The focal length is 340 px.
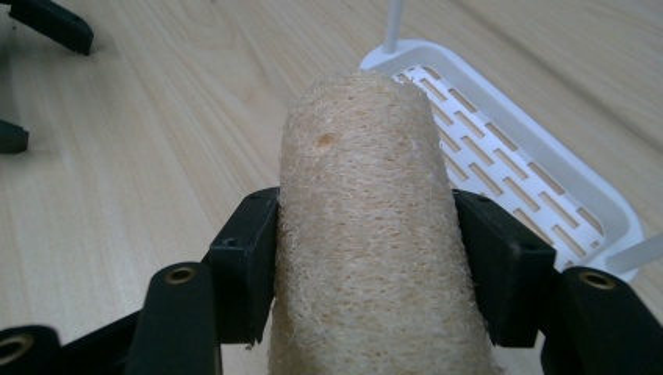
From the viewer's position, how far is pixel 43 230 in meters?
0.17

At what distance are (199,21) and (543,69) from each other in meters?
0.24

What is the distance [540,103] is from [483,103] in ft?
0.13

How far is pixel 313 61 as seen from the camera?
22.2 centimetres

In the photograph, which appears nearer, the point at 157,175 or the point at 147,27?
the point at 157,175

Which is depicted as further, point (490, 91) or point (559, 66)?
point (559, 66)

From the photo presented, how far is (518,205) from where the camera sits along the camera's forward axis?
0.17 m

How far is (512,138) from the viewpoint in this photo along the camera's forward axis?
186 mm

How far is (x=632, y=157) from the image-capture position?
0.596ft

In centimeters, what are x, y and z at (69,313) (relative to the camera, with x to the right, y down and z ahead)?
(-11.4, 5.5, 14.7)

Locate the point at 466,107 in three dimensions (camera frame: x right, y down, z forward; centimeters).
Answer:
(8.0, -4.8, 19.9)

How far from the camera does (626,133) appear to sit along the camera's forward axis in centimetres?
19.0

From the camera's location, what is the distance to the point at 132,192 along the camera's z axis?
0.18 m

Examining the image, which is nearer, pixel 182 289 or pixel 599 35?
pixel 182 289

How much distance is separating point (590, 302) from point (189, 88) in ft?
0.72

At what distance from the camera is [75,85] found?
0.22m

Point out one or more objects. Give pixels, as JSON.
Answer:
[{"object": "tan loofah sponge", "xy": [365, 227]}]

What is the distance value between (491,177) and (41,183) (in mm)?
239
